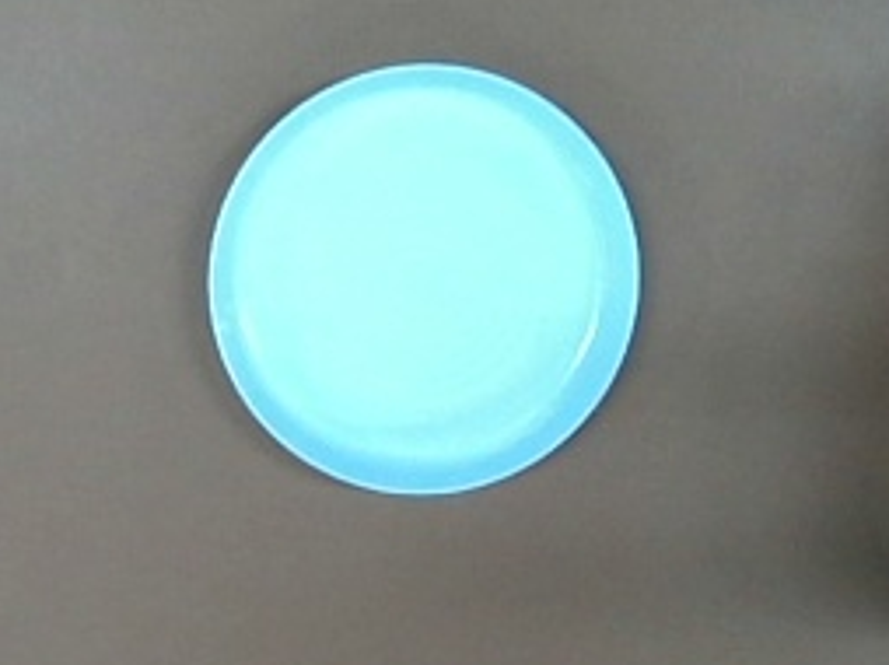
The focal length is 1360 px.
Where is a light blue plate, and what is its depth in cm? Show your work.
Pixel: (428, 260)
Endpoints: (211, 278), (638, 278)
Apparent size = 638 - 211 = 427 px
Physical size: about 18.5 cm
Distance = focal length * physical size / apparent size = 1360 * 18.5 / 427 = 58.9 cm
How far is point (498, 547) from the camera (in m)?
0.627
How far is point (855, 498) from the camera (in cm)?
61.8
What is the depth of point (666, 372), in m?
0.609
